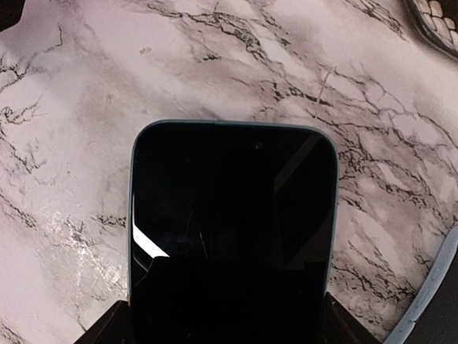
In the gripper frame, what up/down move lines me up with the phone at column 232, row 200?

3.9 cm up.

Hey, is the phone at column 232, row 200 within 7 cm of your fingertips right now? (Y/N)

Y.

